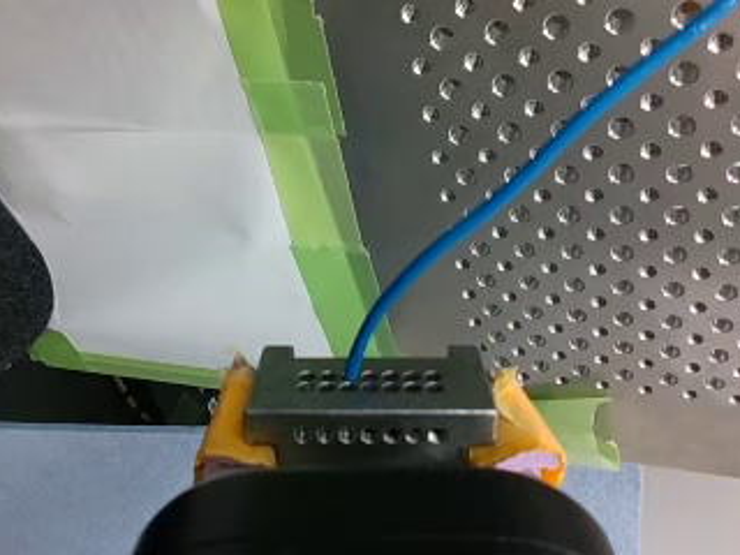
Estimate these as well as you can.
[INFO] the perforated steel worktop at [674, 287] depth value: 30 cm.
[INFO] measured depth of the spot at [646, 479]: 43 cm.
[INFO] the spot at [671, 521] depth (from camera): 46 cm.
[INFO] sensor-to-spot at [283, 206] distance: 34 cm.
[INFO] greater camera distance (the spot at [563, 410], the spot at [713, 176]): The spot at [563, 410].
